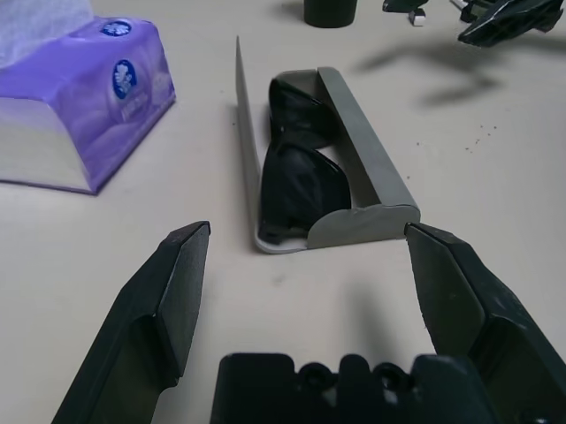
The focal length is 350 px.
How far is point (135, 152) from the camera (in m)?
0.24
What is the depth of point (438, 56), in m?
0.34
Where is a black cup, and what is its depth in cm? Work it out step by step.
Pixel: (323, 13)
Edge pixels: (304, 14), (354, 14)
Span in the image = 354 - 304 = 50 px
Physical span ≈ 5.7 cm
Depth = focal length * physical span / span in the image = 350 * 5.7 / 50 = 39.9 cm
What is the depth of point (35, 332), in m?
0.15
